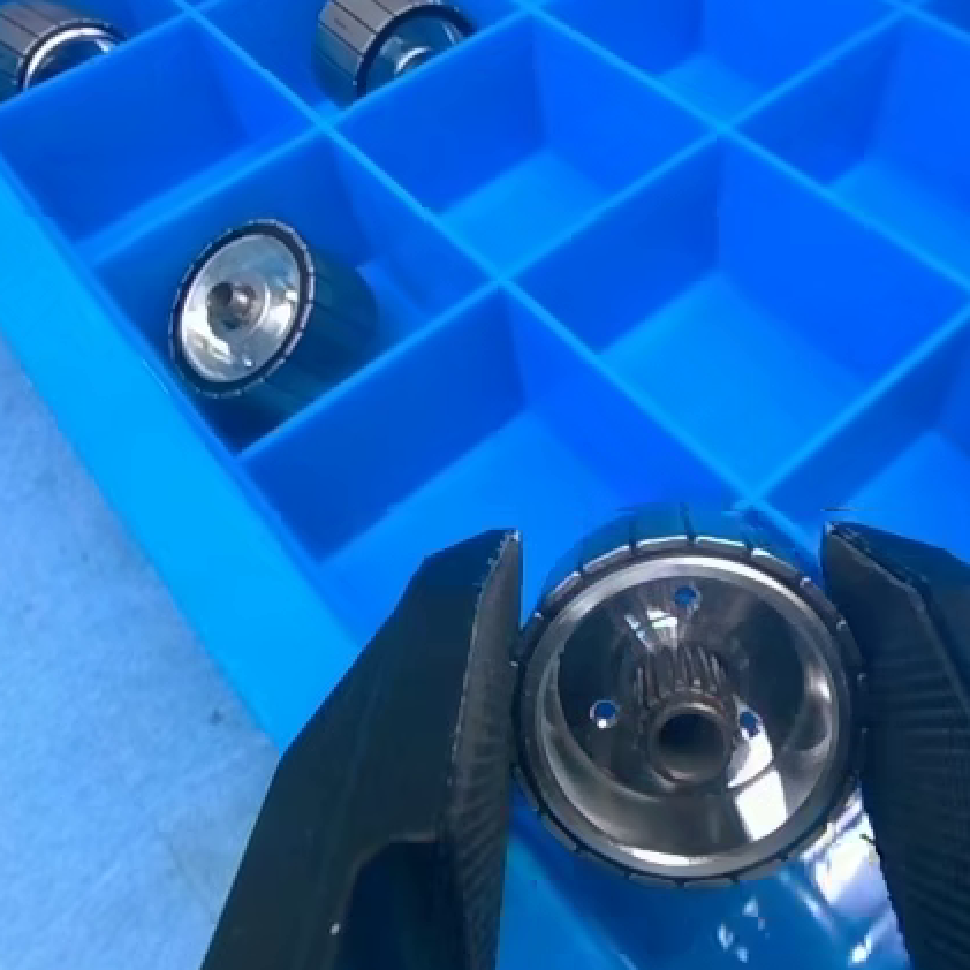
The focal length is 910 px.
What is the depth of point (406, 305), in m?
0.19
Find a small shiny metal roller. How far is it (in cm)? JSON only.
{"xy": [381, 24], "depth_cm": 19.3}
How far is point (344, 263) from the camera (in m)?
0.17
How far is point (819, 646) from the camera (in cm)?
8.3
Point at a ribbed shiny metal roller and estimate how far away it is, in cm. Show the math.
Position in the image: (690, 664)
Endpoints: (688, 508), (688, 881)
Span in pixels = 881 − 508 = 373 px
Actual span ≈ 3.5 cm
Depth = focal length × actual span ÷ span in pixels = 910 × 3.5 ÷ 373 = 8.5 cm
